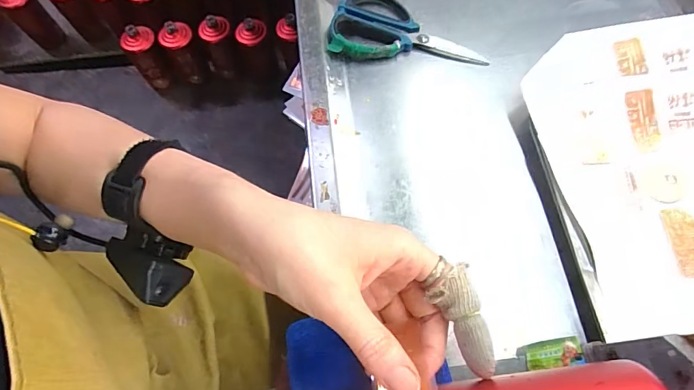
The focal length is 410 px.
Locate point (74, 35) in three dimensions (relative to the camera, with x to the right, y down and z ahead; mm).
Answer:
(-785, -460, 1234)

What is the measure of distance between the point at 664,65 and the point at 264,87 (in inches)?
36.13

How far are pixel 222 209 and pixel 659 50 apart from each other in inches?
16.67

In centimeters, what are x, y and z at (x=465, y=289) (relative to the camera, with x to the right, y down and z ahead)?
(6.6, 5.2, 22.6)

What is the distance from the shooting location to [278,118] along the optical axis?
1164 millimetres

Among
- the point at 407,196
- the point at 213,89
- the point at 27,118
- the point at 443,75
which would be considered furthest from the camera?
the point at 213,89

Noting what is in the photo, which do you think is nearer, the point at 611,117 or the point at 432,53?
the point at 611,117

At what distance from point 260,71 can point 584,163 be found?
906 millimetres

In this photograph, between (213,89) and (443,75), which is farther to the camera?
(213,89)

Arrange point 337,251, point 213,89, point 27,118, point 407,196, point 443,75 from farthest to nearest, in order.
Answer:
point 213,89
point 443,75
point 407,196
point 27,118
point 337,251

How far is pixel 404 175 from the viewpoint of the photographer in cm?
37.6

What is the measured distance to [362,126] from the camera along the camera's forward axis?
39.7 centimetres

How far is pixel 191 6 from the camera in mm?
1170

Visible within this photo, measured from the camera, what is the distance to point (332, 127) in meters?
0.395

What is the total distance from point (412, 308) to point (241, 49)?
978 mm

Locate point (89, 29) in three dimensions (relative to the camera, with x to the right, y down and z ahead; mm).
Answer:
(-735, -472, 1220)

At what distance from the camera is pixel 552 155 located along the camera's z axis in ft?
1.196

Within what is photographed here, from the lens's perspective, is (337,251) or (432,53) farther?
(432,53)

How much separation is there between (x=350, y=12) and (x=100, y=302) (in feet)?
1.167

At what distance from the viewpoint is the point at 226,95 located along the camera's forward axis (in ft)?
3.727

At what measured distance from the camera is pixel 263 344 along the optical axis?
444 mm

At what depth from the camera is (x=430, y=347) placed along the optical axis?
8.99 inches

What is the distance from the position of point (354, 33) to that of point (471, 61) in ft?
0.413
